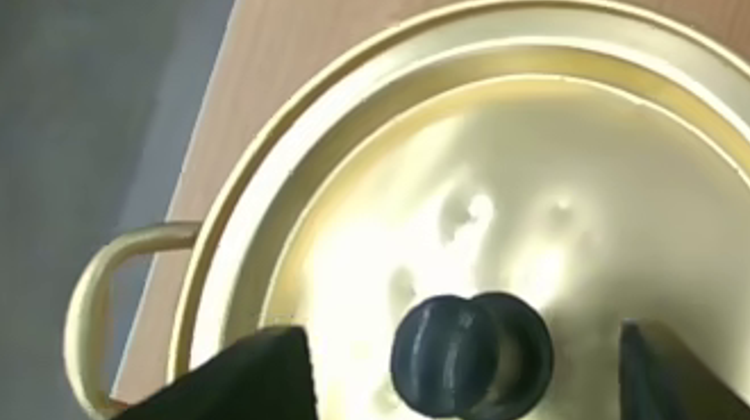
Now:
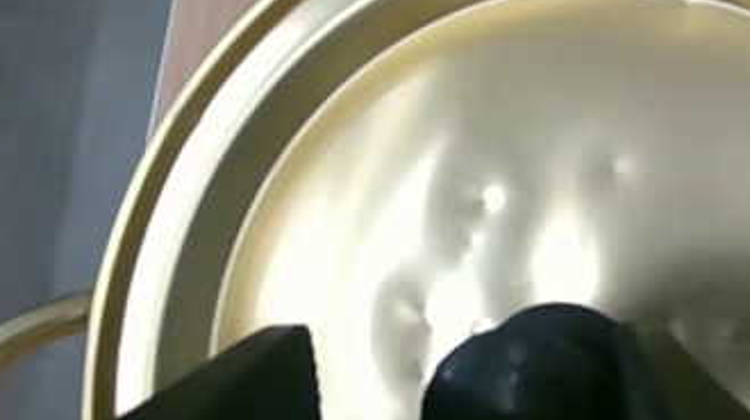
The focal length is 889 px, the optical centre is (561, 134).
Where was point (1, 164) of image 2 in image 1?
[75, 151]
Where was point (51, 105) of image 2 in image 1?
[126, 102]
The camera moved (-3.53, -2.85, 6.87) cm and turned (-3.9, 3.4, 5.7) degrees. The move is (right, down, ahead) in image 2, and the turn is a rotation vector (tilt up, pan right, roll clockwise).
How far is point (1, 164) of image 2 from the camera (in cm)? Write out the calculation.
In image 1: (75, 151)
Lens distortion: too large to triangulate
Depth ≈ 124.6 cm
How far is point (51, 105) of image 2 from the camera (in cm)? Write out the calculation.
In image 1: (126, 102)
Lens distortion: small
With the camera's turn undone = (126, 102) rotated by (3.9, -3.4, -5.7) degrees = (53, 87)
Shift in y = 87 - 105 = -18 px
Pixels from centre = 87 - 134 = -47 px
Depth = (focal length × move down - pixels from centre × move ahead) / shift = (889 × (-2.85) - (-47) × 6.87) / (-18) = (-2533.65 - (-322.89)) / (-18) = -2210.76 / (-18) = 122.8 cm
